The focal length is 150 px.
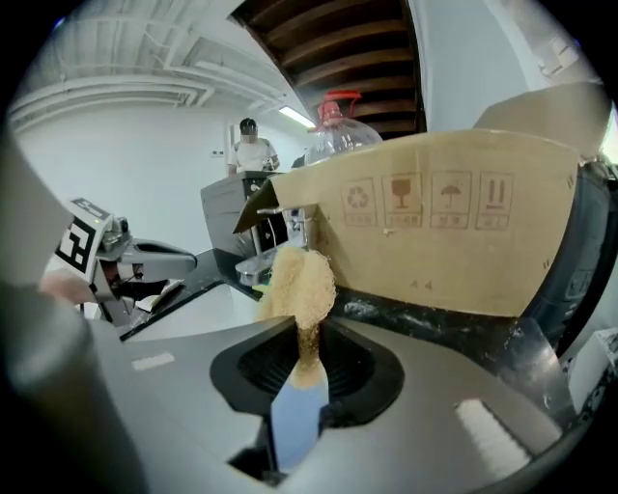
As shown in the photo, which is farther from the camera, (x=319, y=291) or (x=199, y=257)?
(x=199, y=257)

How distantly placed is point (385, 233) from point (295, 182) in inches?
6.75

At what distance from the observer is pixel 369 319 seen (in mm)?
209

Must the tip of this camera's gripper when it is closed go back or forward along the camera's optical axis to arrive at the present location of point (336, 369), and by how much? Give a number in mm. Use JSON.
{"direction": "back", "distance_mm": 27}

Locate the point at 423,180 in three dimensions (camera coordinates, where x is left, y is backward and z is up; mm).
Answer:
(-133, -140, 75)

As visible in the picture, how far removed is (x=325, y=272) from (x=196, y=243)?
2.296 m

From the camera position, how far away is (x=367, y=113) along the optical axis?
1251mm

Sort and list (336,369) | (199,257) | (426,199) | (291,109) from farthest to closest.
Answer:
(291,109), (199,257), (426,199), (336,369)

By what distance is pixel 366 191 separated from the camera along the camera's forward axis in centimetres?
18.6

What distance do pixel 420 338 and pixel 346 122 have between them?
49.8cm

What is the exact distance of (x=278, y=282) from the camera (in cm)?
11.3

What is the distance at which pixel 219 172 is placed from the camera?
1863 mm

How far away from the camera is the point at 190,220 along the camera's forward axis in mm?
1646

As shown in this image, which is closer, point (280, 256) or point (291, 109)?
point (280, 256)

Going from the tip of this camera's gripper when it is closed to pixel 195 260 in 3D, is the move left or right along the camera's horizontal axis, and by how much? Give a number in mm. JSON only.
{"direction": "left", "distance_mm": 160}

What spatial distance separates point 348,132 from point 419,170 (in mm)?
270

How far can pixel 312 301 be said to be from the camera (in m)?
0.103

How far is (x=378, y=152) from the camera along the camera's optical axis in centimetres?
15.4

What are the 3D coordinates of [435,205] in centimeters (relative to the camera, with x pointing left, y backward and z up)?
(-15.1, -14.4, 4.8)

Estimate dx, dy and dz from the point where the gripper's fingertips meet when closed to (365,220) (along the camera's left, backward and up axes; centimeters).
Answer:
(-8.7, -10.1, 8.8)

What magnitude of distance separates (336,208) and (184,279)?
45.4 cm

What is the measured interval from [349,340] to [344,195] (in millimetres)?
188

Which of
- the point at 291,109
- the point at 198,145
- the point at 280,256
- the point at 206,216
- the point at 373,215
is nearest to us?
the point at 280,256

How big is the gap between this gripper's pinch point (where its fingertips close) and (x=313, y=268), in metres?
0.036

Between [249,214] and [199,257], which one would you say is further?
[199,257]

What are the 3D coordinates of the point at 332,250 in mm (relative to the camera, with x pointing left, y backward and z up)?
(-40, -268, -11)

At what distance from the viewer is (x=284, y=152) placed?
273.4 cm
